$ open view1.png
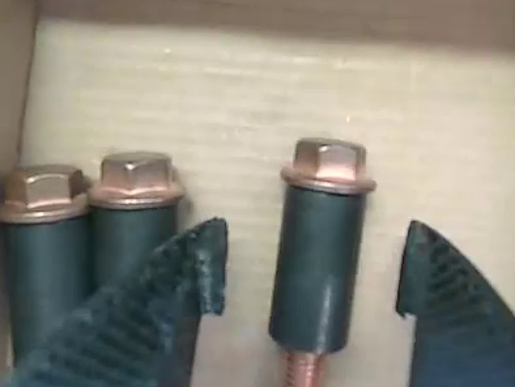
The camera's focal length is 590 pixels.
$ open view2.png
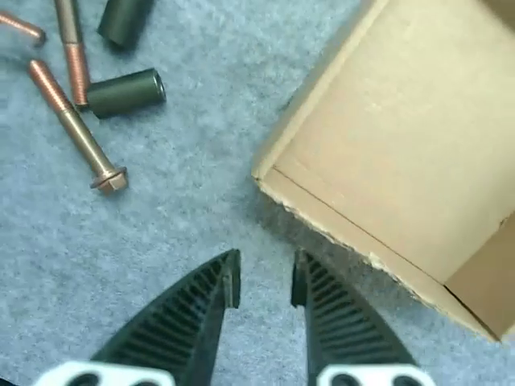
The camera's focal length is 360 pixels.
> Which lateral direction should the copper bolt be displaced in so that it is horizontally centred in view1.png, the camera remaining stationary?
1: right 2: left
1
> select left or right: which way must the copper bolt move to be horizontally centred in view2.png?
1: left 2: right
2
